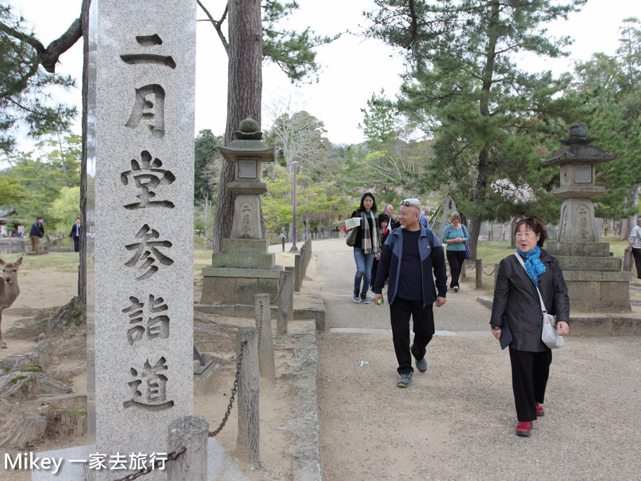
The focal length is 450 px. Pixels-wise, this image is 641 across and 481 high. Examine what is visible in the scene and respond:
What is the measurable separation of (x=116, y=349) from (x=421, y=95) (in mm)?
12517

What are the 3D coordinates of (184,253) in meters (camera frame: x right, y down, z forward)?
(-0.72, 0.07, 2.39)

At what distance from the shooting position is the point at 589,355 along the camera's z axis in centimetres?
544

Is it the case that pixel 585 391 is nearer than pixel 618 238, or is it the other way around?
pixel 585 391

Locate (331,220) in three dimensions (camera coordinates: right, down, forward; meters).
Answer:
(1.03, -2.02, 44.62)

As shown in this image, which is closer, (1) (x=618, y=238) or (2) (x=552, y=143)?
(2) (x=552, y=143)

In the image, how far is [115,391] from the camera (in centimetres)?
226

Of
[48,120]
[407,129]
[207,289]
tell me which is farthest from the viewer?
[407,129]

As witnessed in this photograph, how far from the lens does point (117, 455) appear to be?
2.27 metres

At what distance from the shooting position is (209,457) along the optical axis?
2546 millimetres

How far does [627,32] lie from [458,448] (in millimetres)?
29833

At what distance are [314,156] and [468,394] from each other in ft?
102

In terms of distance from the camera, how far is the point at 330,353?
530cm

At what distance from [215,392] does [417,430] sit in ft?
5.52

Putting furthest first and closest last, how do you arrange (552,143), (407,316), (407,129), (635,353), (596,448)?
1. (407,129)
2. (552,143)
3. (635,353)
4. (407,316)
5. (596,448)

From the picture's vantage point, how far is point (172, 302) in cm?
234

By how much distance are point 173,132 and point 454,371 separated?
3.78m

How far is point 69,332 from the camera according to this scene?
5.03 m

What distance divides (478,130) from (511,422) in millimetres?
9095

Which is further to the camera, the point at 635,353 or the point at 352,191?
the point at 352,191

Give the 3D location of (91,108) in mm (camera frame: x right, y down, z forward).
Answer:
(-1201, -691, 2352)

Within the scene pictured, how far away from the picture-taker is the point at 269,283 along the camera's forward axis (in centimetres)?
662

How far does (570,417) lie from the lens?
12.1 ft
